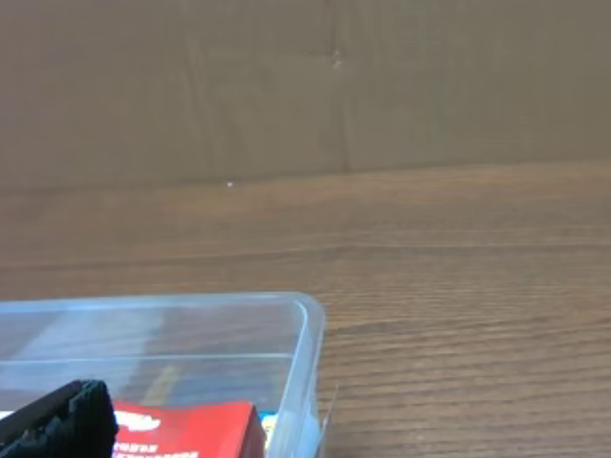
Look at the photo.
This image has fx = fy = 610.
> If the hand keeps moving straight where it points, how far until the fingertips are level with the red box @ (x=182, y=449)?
108 mm.
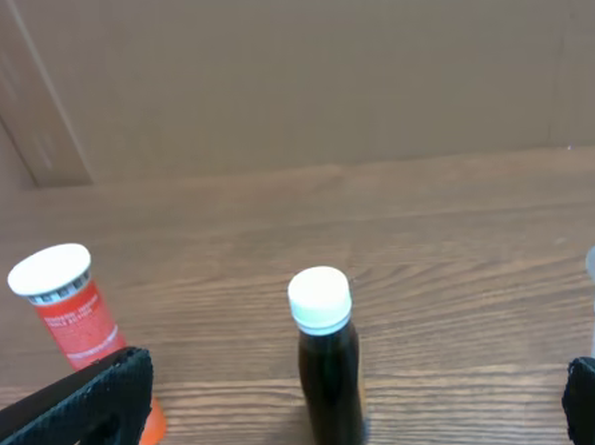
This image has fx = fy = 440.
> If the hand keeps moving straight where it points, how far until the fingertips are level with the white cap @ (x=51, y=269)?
103 mm.
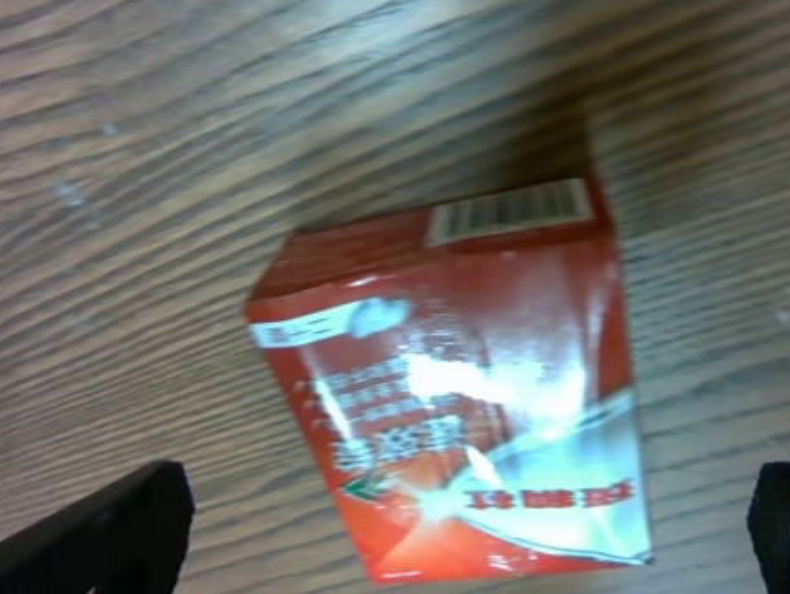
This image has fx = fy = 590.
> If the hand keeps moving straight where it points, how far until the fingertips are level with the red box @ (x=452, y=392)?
26 mm.
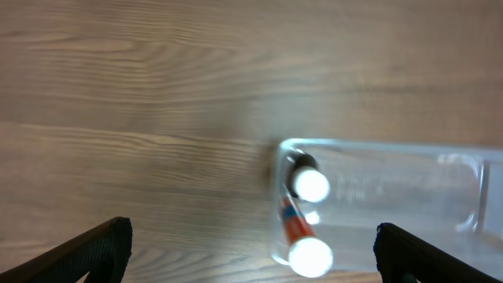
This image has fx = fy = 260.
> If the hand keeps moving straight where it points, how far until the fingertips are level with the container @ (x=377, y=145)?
246 mm.
